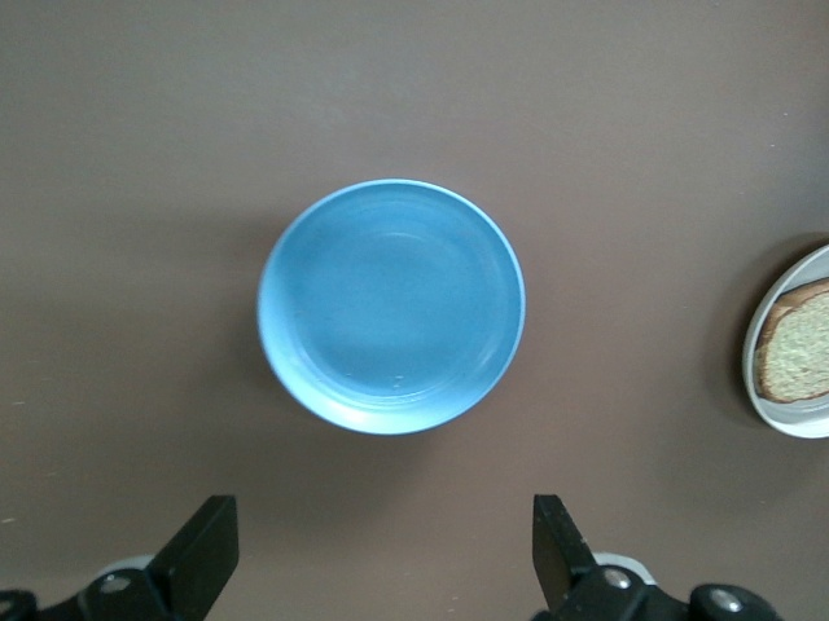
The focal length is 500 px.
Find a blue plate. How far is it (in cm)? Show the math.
Position in the image: (393, 303)
Endpoints: (258, 307), (523, 307)
Size in pixels = 523 - 258 = 265 px
Real size ≈ 19.7 cm
Depth = focal length · real size / size in pixels = 500 · 19.7 / 265 = 37.2 cm
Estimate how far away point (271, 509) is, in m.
0.43
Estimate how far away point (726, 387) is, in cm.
47.2
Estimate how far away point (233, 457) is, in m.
0.41
